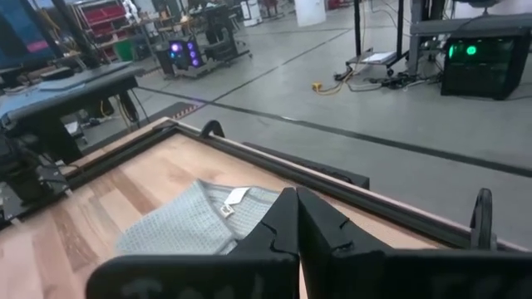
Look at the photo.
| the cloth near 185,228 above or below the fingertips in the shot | Below |
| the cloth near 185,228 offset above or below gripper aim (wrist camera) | 21.4 cm down |
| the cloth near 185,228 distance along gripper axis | 26.7 cm |
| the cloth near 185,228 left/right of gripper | Left |
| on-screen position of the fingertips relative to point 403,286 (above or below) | Above |
